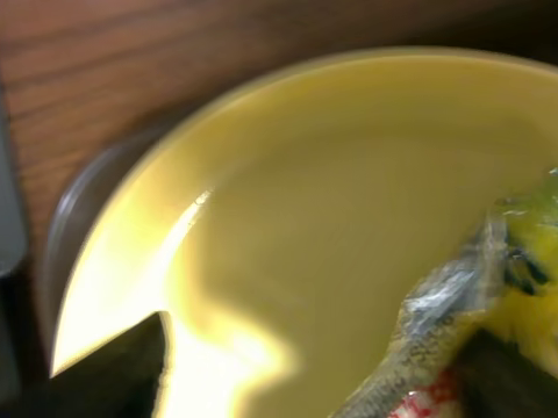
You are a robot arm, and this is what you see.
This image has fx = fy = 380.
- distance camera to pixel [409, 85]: 0.087 m
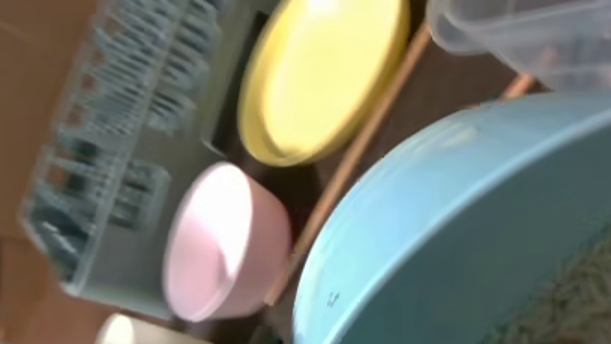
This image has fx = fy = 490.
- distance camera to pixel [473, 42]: 0.156 m
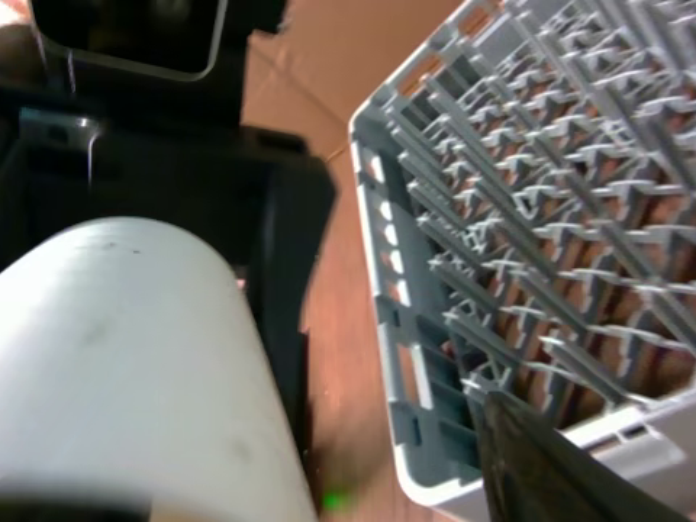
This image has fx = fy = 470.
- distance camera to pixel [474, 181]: 0.436 m
